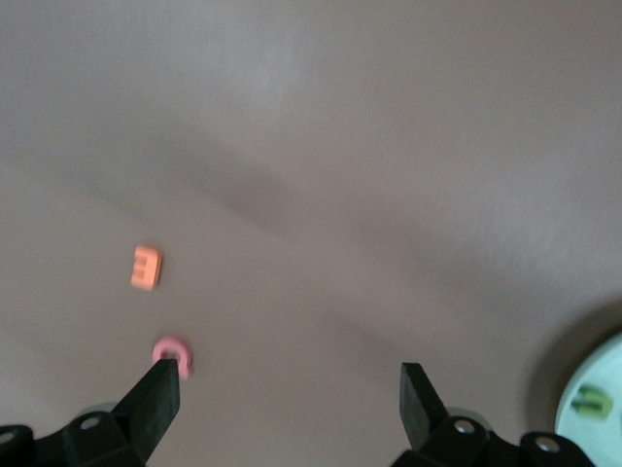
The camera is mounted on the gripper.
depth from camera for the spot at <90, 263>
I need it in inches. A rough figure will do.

13 inches

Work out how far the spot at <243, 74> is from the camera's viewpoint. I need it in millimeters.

280 millimeters

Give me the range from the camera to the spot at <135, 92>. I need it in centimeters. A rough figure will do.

29 centimeters

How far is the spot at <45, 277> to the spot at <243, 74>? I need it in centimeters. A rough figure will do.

25 centimeters

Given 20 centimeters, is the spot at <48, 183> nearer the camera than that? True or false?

false

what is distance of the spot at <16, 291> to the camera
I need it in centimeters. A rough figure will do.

34 centimeters

